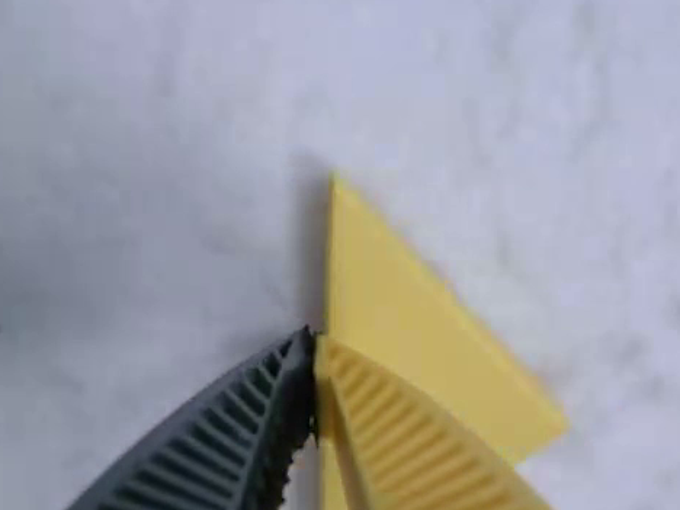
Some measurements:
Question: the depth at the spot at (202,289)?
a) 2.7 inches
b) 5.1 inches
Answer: b

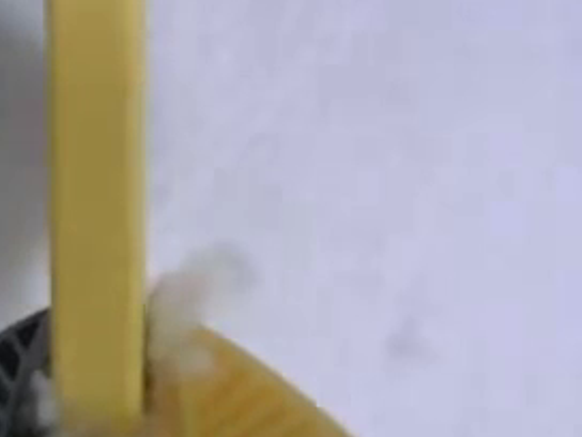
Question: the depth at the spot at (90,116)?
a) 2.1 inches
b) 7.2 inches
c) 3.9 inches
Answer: c

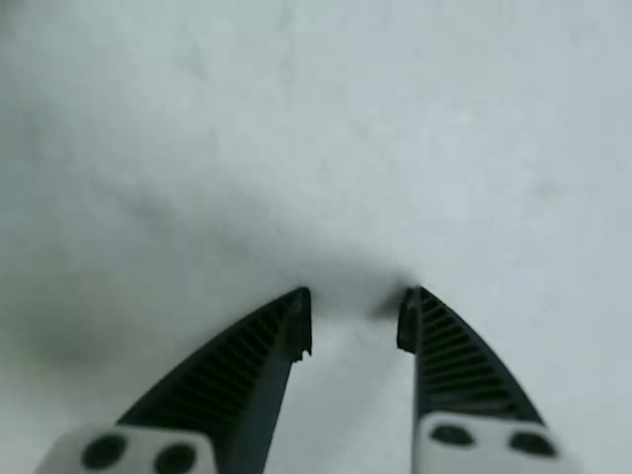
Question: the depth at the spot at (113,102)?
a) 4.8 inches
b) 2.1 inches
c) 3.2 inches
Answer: a

